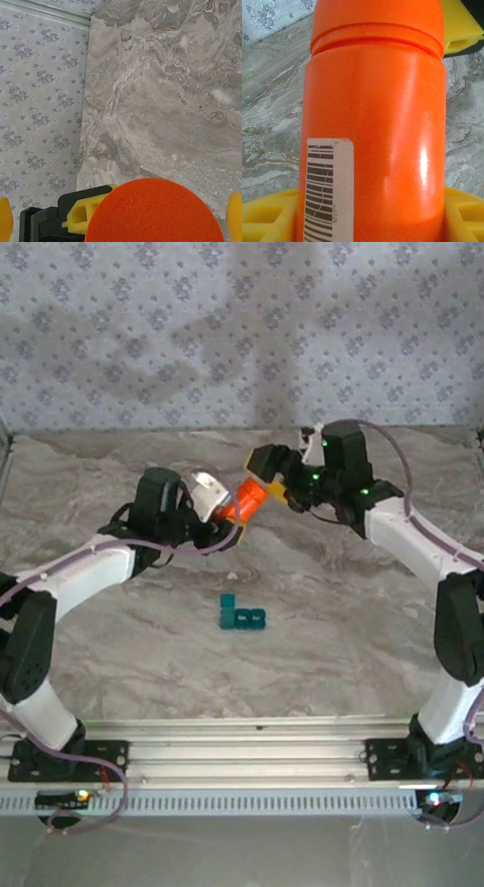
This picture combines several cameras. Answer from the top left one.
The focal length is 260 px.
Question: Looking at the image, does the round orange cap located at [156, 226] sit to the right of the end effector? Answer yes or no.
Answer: Yes.

